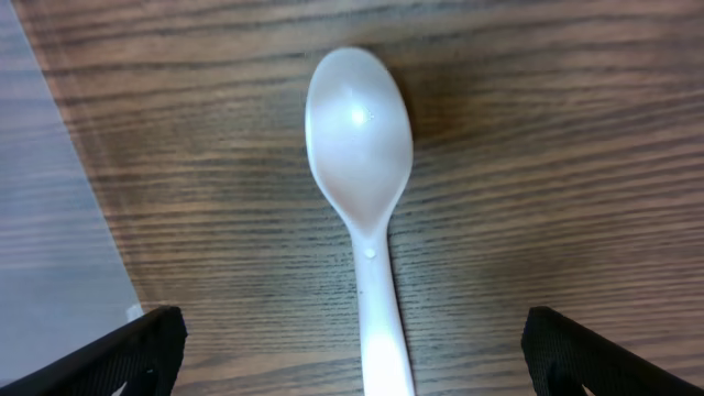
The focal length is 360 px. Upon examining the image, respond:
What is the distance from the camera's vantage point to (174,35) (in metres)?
0.112

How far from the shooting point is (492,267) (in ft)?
0.431

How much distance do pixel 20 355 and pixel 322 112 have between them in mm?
197

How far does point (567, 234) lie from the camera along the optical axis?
12.4 centimetres

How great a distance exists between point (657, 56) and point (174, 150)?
0.506 ft

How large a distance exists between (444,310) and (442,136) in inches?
2.74

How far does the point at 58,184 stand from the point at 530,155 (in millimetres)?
172

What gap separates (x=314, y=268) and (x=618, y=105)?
0.115m

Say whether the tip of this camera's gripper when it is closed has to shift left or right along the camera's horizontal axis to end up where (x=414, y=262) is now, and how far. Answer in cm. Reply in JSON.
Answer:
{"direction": "right", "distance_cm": 2.5}

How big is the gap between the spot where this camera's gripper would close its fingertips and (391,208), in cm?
4.2

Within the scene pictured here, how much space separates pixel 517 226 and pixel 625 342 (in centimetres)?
6.9

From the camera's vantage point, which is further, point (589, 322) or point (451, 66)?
point (589, 322)

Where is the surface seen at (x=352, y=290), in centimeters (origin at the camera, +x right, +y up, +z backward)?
(0.1, -3.7, -14.1)

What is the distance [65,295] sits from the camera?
0.515ft

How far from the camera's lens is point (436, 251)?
0.430 feet

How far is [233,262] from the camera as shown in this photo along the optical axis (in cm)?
14.2

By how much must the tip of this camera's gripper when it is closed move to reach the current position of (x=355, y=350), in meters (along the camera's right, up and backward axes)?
(0.003, -0.031, -0.058)

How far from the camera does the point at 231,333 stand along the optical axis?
0.512 feet

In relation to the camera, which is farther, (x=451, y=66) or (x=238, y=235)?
(x=238, y=235)

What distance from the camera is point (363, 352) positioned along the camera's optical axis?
0.487 ft

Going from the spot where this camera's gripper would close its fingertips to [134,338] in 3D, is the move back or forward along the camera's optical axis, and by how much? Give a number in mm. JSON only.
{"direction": "back", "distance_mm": 20}

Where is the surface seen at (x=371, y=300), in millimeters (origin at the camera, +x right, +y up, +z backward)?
(8, -39, -134)

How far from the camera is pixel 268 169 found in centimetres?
12.6

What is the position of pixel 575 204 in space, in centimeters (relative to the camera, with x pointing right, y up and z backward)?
(7.6, -0.3, -11.9)

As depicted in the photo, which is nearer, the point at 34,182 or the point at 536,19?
the point at 536,19
